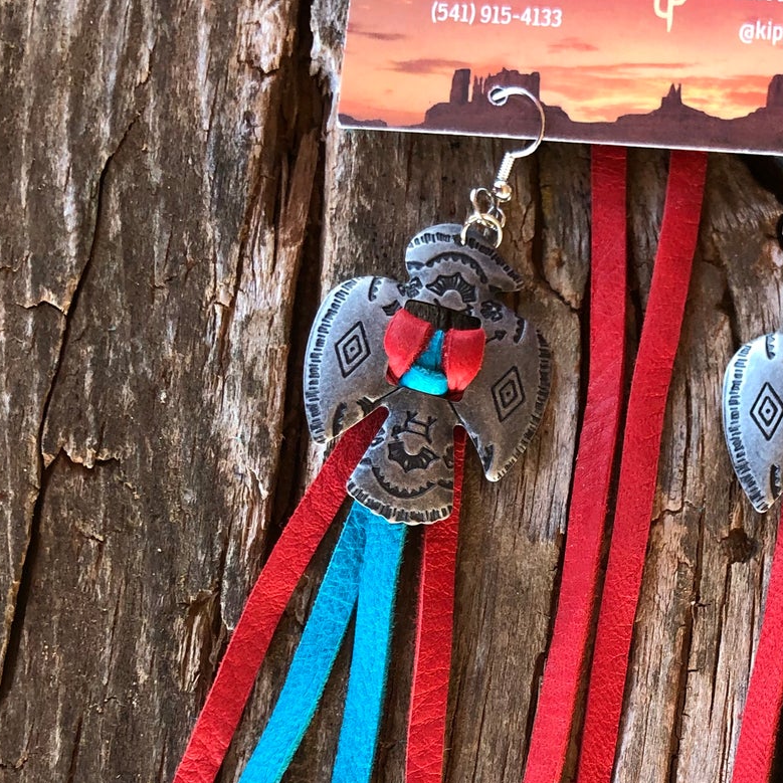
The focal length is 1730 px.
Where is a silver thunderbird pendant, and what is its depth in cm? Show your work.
Pixel: (429, 373)
Edges: (386, 517), (467, 229)
Span in pixels = √((467 − 386)² + (517 − 229)²) = 299 px
True span ≈ 4.1 cm
Depth = focal length × true span / span in pixels = 1730 × 4.1 / 299 = 23.7 cm
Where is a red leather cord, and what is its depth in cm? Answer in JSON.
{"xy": [549, 757], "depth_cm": 23.5}
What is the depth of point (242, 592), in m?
0.247
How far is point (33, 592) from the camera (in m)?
0.248
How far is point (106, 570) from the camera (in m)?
0.248
